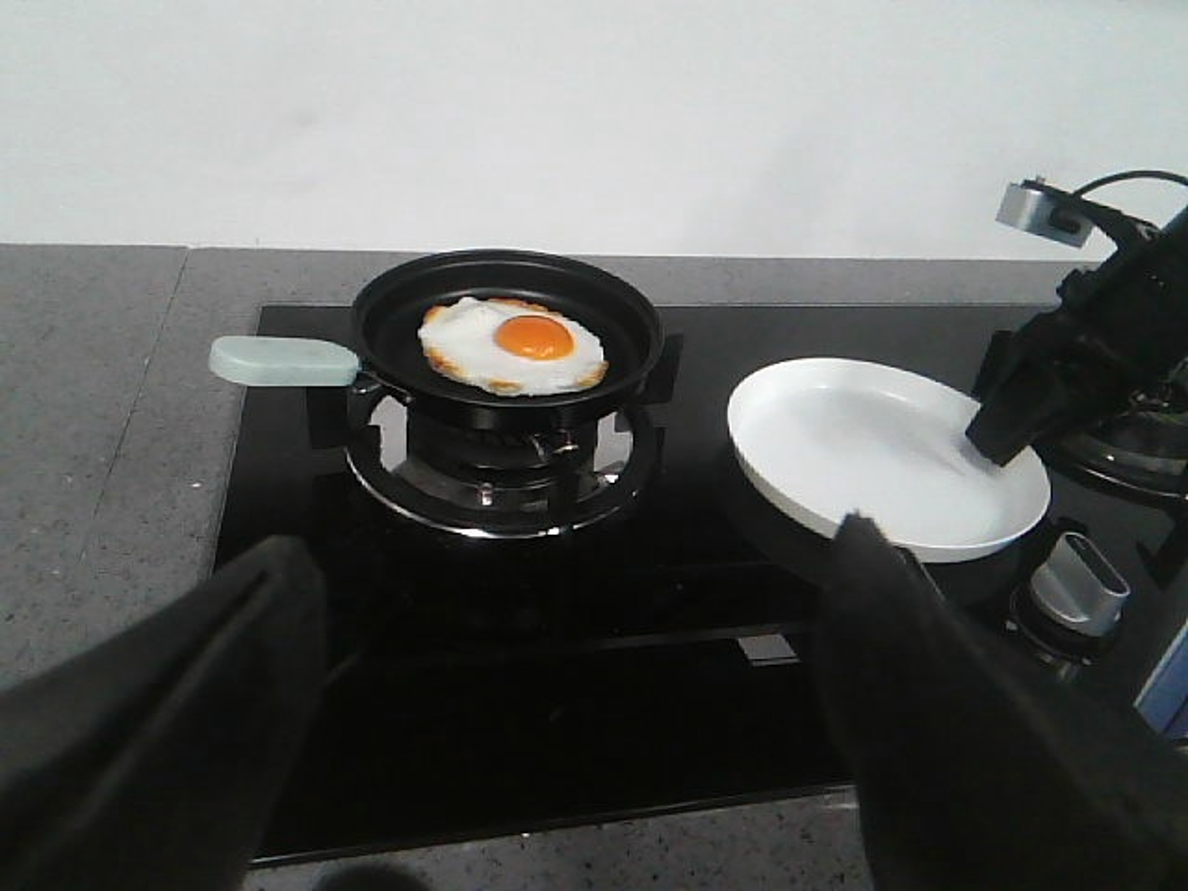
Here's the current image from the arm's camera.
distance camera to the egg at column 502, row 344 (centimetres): 48.2
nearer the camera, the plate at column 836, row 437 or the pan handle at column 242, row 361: pan handle
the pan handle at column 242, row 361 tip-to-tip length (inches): 2.5
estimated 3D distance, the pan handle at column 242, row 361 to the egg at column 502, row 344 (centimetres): 14.9
